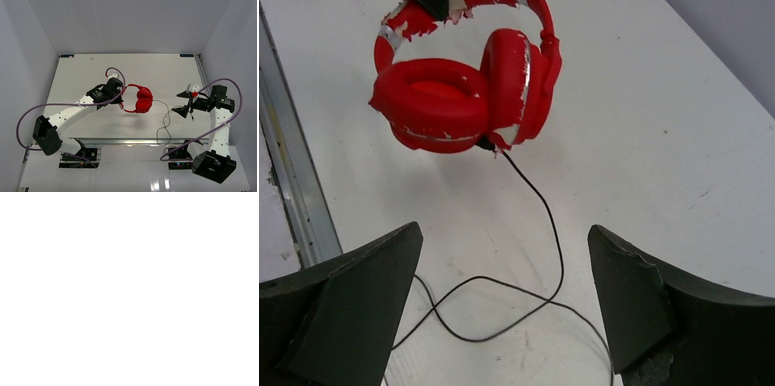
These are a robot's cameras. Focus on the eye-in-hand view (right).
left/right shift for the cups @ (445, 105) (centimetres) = 4.3 to the left
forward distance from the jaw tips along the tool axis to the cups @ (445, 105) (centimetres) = 10.3
